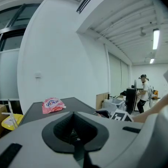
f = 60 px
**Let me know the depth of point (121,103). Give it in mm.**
1259 mm

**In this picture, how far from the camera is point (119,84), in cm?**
279.9 cm

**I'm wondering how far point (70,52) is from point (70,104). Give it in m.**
1.007 m

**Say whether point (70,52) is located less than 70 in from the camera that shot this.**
yep

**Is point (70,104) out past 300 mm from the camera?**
yep

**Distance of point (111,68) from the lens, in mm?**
2211 mm

